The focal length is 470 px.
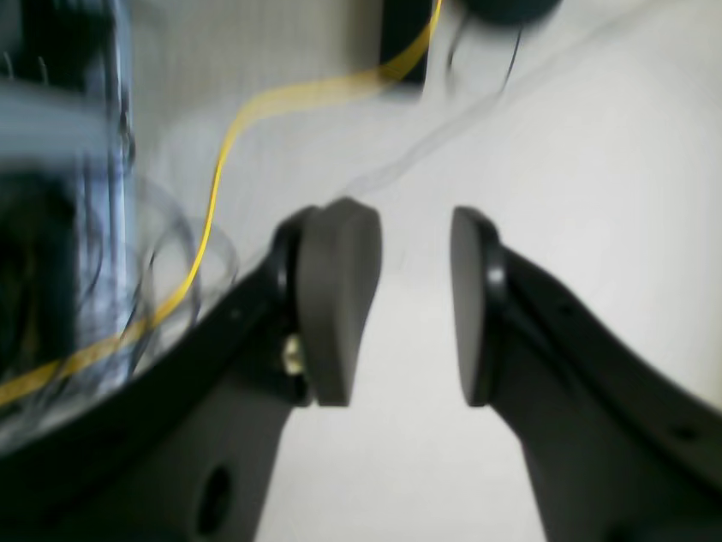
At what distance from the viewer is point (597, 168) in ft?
1.149

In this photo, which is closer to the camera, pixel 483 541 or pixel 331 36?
pixel 331 36

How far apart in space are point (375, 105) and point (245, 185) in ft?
0.382

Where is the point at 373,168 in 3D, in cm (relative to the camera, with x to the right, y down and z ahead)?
(1.1, -8.0, 36.7)

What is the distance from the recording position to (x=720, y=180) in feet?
1.179

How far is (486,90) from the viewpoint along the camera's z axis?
0.337m

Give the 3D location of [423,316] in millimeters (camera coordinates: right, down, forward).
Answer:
(52, 37, 379)

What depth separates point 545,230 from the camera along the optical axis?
360mm

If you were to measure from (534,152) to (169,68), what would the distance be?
27.2cm

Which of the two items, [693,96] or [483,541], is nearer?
[693,96]

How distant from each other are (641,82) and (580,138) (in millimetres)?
62

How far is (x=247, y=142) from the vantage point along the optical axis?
0.359 m

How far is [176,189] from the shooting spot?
0.363 metres

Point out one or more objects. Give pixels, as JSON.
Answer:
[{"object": "yellow cable", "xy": [216, 187]}]

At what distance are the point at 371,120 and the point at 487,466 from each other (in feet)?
1.051

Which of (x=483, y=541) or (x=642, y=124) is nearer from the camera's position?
(x=642, y=124)

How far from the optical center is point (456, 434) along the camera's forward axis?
16.12 inches

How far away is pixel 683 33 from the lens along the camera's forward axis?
330mm
